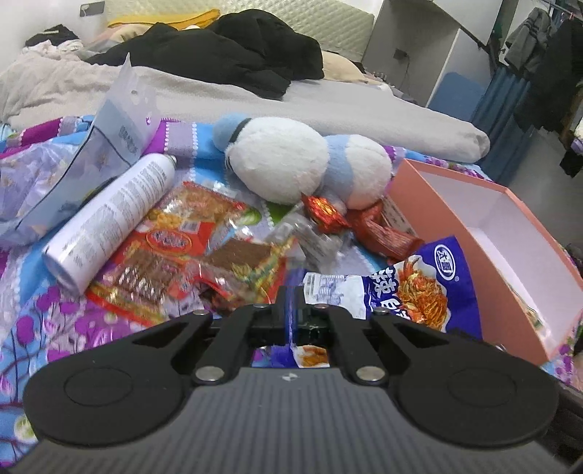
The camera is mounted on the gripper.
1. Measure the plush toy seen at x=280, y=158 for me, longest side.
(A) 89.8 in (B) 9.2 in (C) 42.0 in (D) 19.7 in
(B) 9.2 in
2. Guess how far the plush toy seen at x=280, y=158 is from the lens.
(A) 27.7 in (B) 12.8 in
(B) 12.8 in
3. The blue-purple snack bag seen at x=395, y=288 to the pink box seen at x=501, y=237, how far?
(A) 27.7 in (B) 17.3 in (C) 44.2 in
(B) 17.3 in
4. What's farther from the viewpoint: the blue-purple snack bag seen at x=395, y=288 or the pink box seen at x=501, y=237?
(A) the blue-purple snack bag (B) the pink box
(B) the pink box
